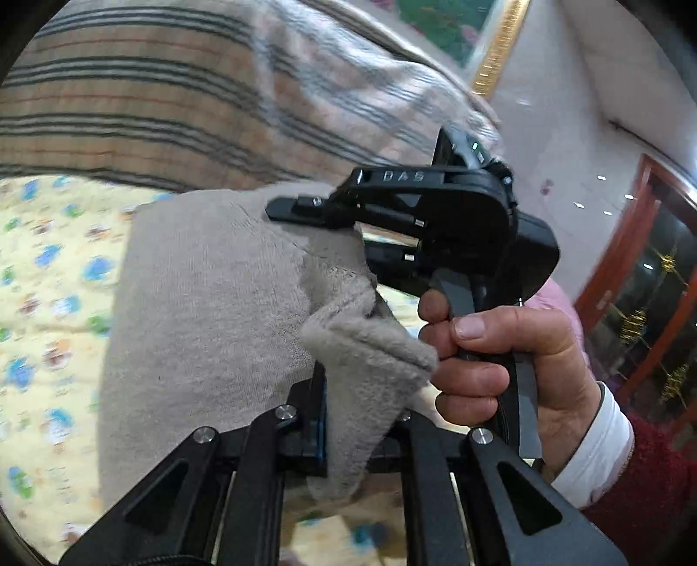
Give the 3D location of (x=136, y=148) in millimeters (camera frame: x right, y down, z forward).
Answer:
(-267, -188, 233)

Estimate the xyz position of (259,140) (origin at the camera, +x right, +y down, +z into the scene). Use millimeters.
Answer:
(-114, -209, 313)

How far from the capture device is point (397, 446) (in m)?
0.072

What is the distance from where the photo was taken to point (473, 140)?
0.501 ft

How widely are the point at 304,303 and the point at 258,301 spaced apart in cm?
2.5

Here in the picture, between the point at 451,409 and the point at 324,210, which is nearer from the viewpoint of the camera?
the point at 451,409

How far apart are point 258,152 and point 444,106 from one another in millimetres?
409

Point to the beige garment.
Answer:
(209,305)

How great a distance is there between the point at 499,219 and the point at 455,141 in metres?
0.082

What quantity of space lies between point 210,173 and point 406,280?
12.04 inches

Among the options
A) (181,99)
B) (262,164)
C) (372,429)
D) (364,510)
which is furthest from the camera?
(262,164)

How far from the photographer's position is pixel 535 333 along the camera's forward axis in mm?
100

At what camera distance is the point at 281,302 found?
0.140m

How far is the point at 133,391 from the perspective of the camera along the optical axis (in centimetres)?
10.7

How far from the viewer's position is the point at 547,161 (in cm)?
99.5

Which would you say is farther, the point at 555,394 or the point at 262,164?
the point at 262,164

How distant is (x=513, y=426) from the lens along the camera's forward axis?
0.319 feet

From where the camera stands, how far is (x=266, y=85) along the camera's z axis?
263 millimetres
